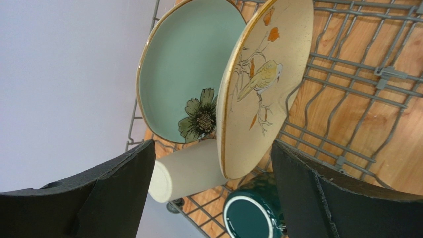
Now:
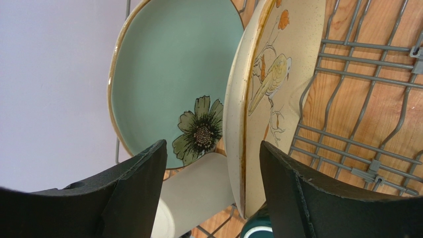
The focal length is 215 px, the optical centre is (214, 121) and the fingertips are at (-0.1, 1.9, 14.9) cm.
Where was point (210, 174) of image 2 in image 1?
[206, 155]
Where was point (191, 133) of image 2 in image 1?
[195, 117]
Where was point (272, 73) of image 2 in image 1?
[261, 73]
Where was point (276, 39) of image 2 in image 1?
[266, 48]
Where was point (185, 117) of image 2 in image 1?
[191, 103]
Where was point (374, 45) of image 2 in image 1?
[351, 62]
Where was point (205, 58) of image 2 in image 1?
[214, 56]
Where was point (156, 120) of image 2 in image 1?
[169, 101]
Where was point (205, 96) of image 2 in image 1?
[210, 88]
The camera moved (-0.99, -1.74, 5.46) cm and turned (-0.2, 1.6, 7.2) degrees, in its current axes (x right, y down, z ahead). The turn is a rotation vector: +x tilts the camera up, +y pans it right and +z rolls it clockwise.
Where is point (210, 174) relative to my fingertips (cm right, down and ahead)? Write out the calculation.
Same point in image 1: (206, 155)
Lens distortion: small
Without the rotation = (206, 155) rotated by (0.2, -1.6, -7.2) degrees = (204, 155)
Parallax in y = 155 - 174 = -19 px
Pixels from centre = 155 - 121 = 34 px
Depth = (focal length * move down - pixels from centre * move ahead) / parallax = (215 * (-1.74) - 34 * 5.46) / (-19) = (-374.1 - 185.64) / (-19) = -559.74 / (-19) = 29.5 cm
Right of the camera = (x - centre x) * depth / focal length = (210 - 214) * 29.5 / 215 = -0.5 cm
Down from the camera = (y - centre y) * depth / focal length = (174 - 121) * 29.5 / 215 = 7.3 cm
From the fingertips = (right, down, depth) - fingertips = (-0.5, 7.3, 29.5) - (-0.1, 1.9, 14.9) = (-0.4, 5.4, 14.6) cm
Would the fingertips close on that exact spot? no
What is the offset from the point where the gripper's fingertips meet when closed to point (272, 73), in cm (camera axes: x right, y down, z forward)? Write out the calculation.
Same point in image 1: (261, 73)
Lens distortion: small
Without the rotation = (261, 73) rotated by (0.2, -1.6, -7.2) degrees = (248, 67)
Parallax in x = 248 - 272 = -24 px
Pixels from centre = 248 - 214 = 34 px
Depth = (focal length * move right - pixels from centre * move ahead) / parallax = (215 * (-0.99) - 34 * 5.46) / (-24) = (-212.85 - 185.64) / (-24) = -398.49 / (-24) = 16.6 cm
Right of the camera = (x - centre x) * depth / focal length = (272 - 214) * 16.6 / 215 = 4.5 cm
Down from the camera = (y - centre y) * depth / focal length = (73 - 121) * 16.6 / 215 = -3.7 cm
From the fingertips = (right, down, depth) - fingertips = (4.5, -3.7, 16.6) - (-0.1, 1.9, 14.9) = (4.6, -5.6, 1.7) cm
Would the fingertips close on that exact spot? no
